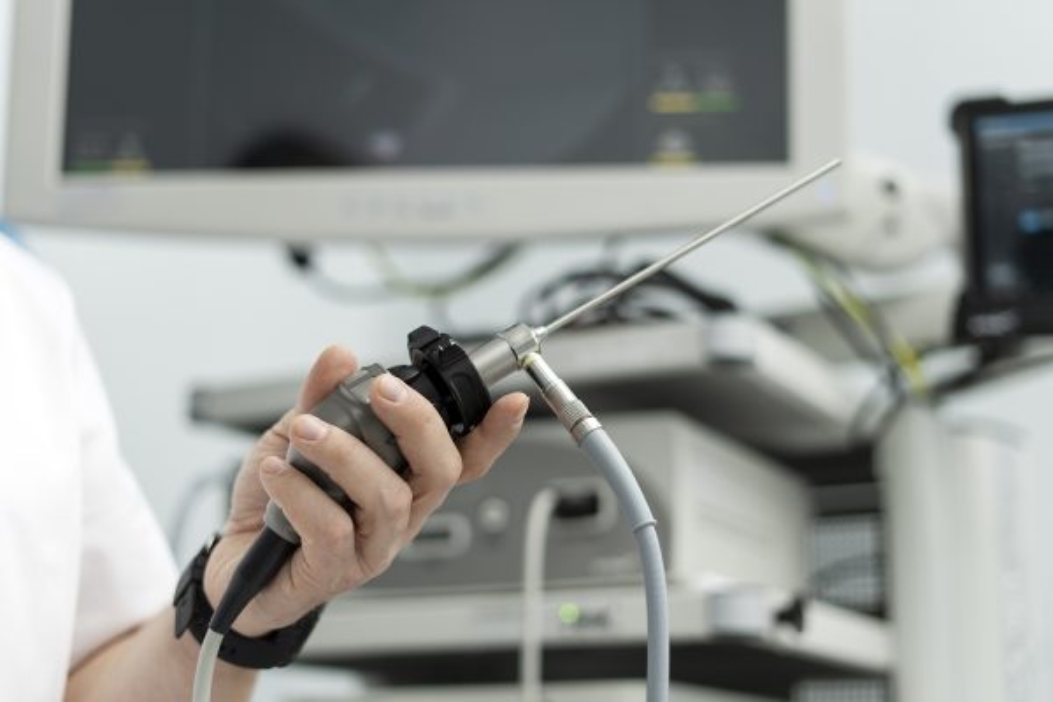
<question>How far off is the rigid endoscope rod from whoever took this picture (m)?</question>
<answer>1.171 meters.</answer>
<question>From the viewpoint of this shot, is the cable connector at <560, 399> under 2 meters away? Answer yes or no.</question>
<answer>Yes.</answer>
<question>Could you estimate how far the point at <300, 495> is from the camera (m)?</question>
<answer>1.142 meters.</answer>
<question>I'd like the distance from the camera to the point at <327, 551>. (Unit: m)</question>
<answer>1.184 meters.</answer>
